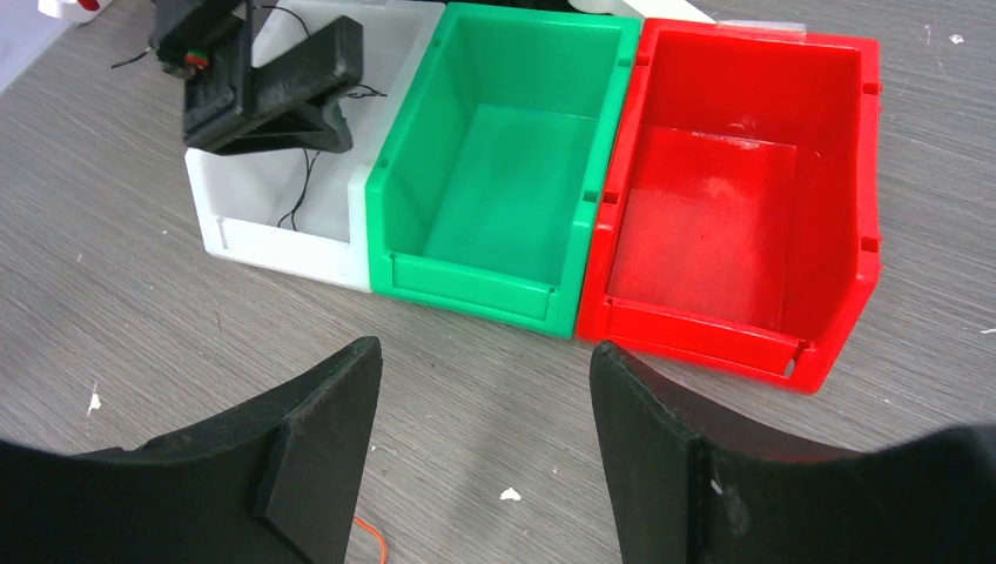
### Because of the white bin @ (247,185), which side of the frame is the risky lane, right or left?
left

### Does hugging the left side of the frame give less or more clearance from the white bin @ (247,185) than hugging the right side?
less

